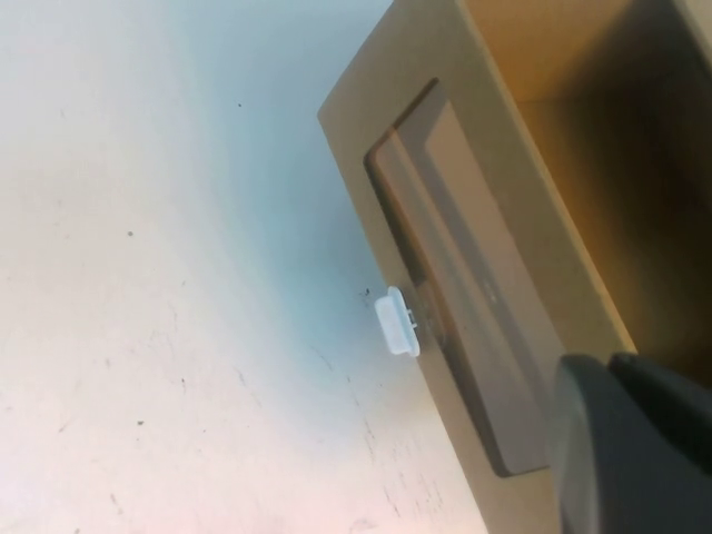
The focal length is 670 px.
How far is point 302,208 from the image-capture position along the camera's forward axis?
533 mm

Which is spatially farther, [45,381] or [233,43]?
[233,43]

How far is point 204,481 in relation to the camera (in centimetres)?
39.9

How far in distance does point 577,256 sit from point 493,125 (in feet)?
0.203

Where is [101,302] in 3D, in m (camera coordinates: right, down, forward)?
(-0.149, 0.017, 0.410)

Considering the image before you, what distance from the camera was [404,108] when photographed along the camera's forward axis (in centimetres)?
30.7

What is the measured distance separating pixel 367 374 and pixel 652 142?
0.267 meters

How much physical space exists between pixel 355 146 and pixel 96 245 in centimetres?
18.4

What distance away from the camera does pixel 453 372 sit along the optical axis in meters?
0.313

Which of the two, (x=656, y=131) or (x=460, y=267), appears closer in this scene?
(x=460, y=267)

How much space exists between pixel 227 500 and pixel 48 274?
0.171 m

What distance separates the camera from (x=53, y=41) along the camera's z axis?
0.470 meters

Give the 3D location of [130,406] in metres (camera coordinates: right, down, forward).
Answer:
(-0.126, 0.077, 0.393)

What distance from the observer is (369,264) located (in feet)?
1.804

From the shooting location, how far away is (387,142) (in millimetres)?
328

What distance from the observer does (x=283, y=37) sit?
23.85 inches

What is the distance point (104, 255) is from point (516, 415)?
27.2 cm

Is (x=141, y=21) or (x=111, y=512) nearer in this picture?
(x=111, y=512)

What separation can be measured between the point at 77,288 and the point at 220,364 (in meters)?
0.099

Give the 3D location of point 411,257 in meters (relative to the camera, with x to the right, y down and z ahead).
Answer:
(0.031, -0.008, 0.327)

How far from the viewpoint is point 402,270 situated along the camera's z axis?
0.334 m
